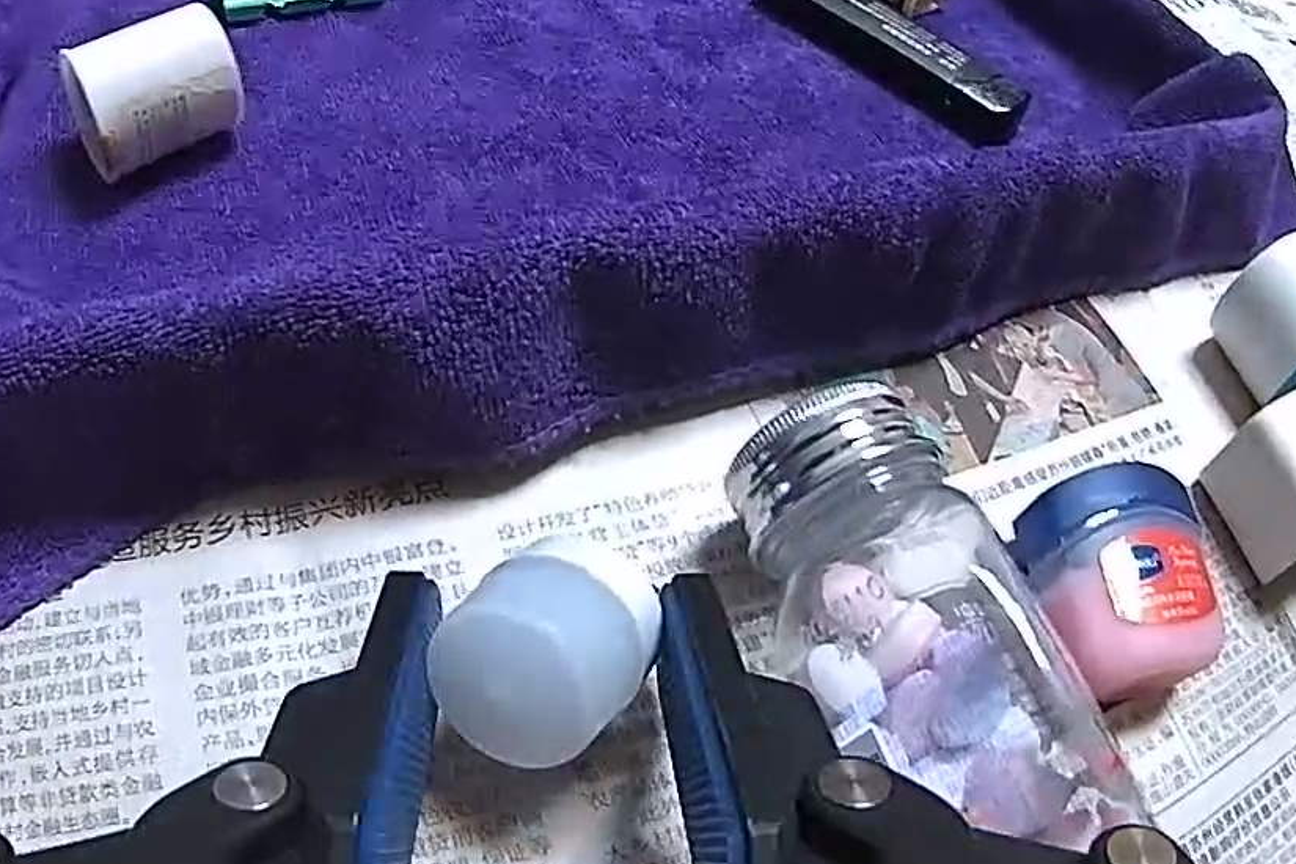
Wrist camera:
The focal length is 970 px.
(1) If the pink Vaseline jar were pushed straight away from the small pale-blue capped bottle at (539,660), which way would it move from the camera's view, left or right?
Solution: right
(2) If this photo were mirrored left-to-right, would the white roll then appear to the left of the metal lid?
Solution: no
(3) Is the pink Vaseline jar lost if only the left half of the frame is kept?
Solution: yes
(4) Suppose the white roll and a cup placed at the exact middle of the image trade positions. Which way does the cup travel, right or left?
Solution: left
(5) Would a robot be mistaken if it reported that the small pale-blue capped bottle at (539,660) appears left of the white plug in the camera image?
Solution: no
